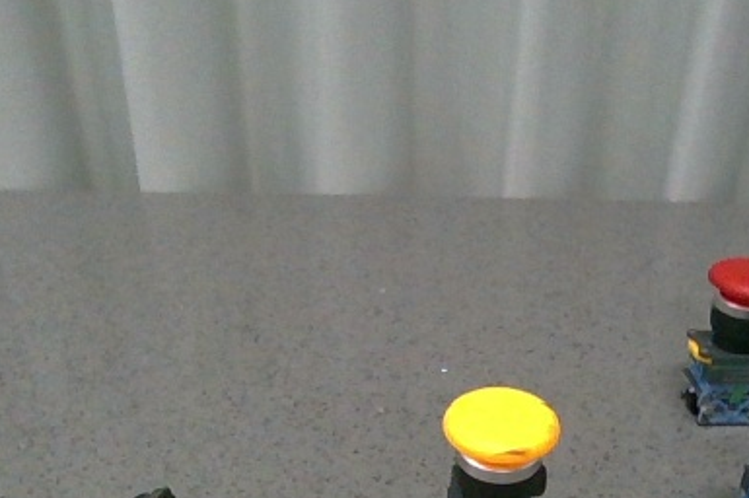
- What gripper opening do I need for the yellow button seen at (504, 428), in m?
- 0.037 m
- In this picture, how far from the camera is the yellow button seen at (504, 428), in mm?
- 252 mm
